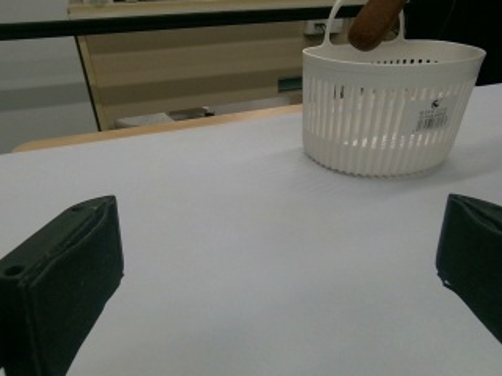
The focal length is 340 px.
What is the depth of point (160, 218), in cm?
26.7
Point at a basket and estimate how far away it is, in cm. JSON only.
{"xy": [391, 110], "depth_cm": 27.7}
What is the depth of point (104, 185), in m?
0.316
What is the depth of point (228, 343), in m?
0.170
